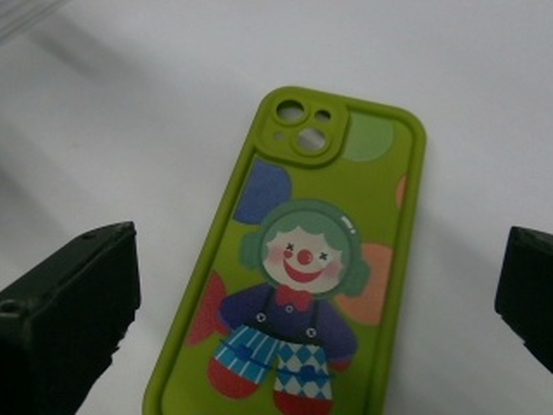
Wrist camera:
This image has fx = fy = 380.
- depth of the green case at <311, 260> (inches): 5.5
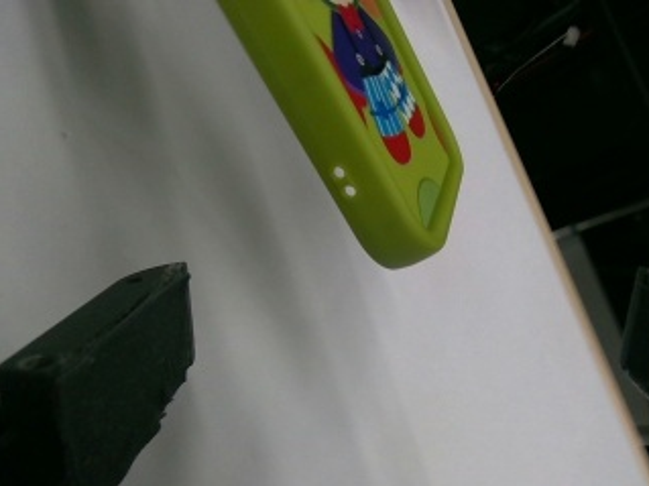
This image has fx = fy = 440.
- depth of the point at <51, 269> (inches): 4.9
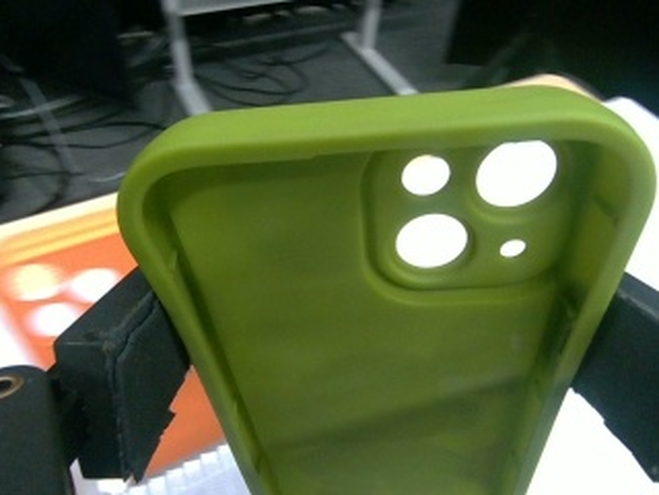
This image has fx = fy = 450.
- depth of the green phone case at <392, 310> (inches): 3.3
